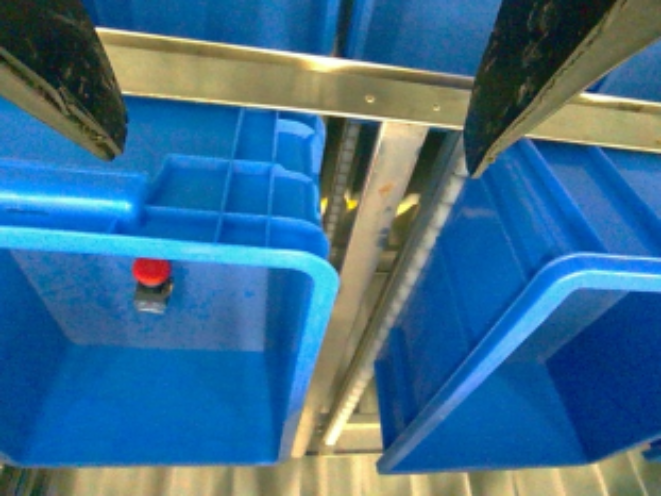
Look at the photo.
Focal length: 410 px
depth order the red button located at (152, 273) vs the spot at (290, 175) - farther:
the red button located at (152, 273)
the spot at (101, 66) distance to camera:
0.089 m
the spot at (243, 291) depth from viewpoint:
0.529 m
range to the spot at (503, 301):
0.310 m
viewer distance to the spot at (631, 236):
0.276 m
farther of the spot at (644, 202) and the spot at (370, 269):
the spot at (370, 269)
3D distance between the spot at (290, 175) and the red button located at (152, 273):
0.264 m
